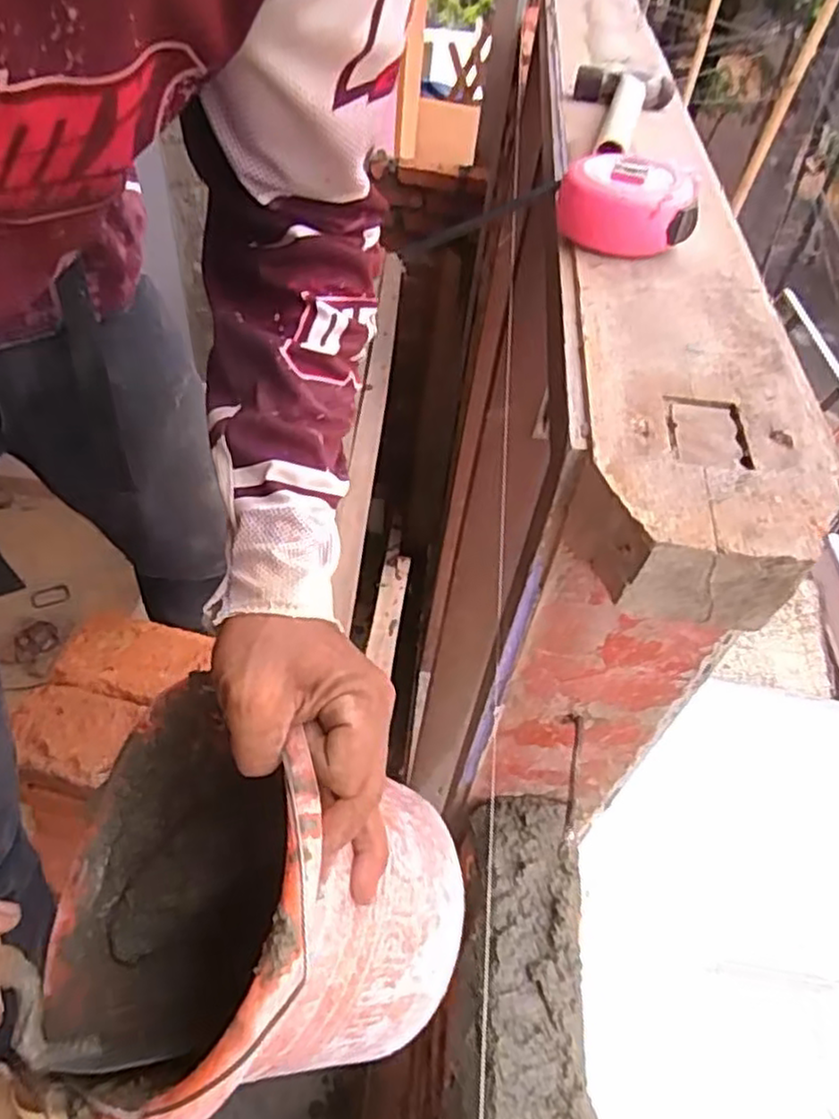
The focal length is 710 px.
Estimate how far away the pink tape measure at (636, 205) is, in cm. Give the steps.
Edge pixels: (556, 205), (699, 206)
True span ~ 9.4 cm
Span in the image = sqrt((699 - 556)**2 + (206 - 205)**2) = 143 px
Distance from the camera = focal length * true span / span in the image = 710 * 9.4 / 143 = 46.7 cm
